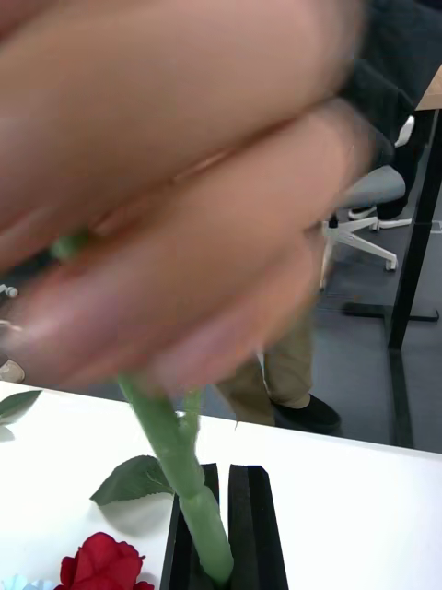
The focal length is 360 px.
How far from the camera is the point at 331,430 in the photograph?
3.887 ft

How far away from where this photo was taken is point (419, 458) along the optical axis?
1.397 feet

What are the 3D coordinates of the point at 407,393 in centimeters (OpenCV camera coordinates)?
(68.4, 34.7, 128.6)

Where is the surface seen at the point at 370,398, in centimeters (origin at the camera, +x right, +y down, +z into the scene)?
(55.2, 36.7, 129.1)

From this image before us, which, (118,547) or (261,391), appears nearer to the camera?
(118,547)

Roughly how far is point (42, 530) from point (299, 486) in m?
0.310

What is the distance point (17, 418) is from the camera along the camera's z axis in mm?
559

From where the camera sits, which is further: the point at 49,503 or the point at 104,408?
the point at 104,408

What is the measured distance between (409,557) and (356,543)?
4.9cm

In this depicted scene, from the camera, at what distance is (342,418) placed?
1.241 metres

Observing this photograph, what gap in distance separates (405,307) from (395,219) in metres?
1.105

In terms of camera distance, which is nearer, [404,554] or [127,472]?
[404,554]

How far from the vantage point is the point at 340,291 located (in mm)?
1756

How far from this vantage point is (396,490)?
0.403 metres

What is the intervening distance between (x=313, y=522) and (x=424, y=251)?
100.4cm

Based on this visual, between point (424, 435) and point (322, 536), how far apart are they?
3.204 feet

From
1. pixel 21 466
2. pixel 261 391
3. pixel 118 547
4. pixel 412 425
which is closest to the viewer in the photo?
pixel 118 547

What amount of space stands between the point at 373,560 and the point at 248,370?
64.1 centimetres

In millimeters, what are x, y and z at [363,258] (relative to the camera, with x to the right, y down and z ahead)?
(791, -203, 1944)

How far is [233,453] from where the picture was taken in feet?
1.528

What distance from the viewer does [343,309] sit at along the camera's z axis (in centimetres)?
165.2

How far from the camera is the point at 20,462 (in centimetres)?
50.0

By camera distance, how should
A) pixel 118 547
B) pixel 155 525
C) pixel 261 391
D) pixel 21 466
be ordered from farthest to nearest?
pixel 261 391, pixel 21 466, pixel 155 525, pixel 118 547
